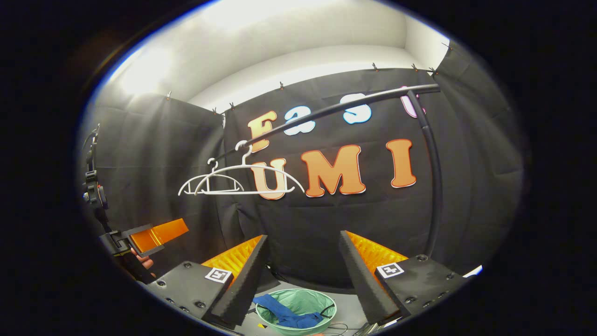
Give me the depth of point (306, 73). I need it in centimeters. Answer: 130.3
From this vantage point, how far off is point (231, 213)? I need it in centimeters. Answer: 110.3
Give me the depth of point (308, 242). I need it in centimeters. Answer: 90.1
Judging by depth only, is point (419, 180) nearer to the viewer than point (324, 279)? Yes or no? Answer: Yes
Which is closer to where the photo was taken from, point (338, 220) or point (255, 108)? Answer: point (338, 220)
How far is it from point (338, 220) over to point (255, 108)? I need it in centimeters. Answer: 115.4
